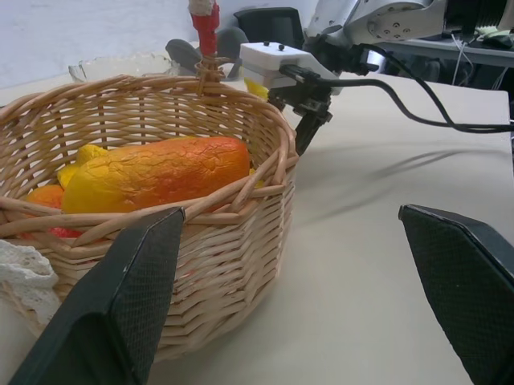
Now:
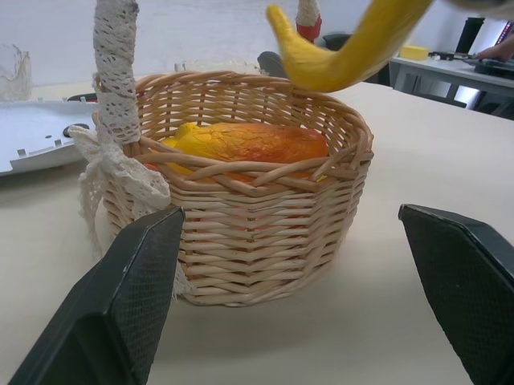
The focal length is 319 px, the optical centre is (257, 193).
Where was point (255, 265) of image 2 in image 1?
[189, 314]
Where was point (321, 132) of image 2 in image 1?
[242, 133]
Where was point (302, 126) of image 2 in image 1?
[221, 126]
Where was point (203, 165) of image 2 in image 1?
[93, 223]
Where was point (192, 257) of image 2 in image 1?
hidden
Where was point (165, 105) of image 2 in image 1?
[55, 128]
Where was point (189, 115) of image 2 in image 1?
[90, 133]
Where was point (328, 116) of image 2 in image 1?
[246, 113]
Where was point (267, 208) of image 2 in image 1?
[187, 253]
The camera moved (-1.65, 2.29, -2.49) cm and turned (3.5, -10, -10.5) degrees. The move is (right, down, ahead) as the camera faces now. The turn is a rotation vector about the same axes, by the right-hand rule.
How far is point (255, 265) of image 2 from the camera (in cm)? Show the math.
Match in image 1: (189, 314)
Lens distortion: small
With the camera's turn undone = (189, 314) rotated by (-3.5, 10, 10.5) degrees = (222, 324)
Parallax in y = 324 - 265 = 59 px
Pixels from centre = 324 - 193 = 131 px
Depth = (focal length · move down - pixels from centre · move ahead) / parallax = (319 · 2.29 - 131 · (-2.49)) / 59 = (730.51 - (-326.19)) / 59 = 1056.7 / 59 = 17.9 cm
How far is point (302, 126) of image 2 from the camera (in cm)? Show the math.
Match in image 1: (221, 126)
Lens distortion: small
With the camera's turn undone = (221, 126) rotated by (-3.5, 10, 10.5) degrees = (288, 146)
Parallax in y = 146 - 126 = 20 px
Pixels from centre = 146 - 193 = -47 px
Depth = (focal length · move down - pixels from centre · move ahead) / parallax = (319 · 2.29 - (-47) · (-2.49)) / 20 = (730.51 - 117.03) / 20 = 613.48 / 20 = 30.7 cm
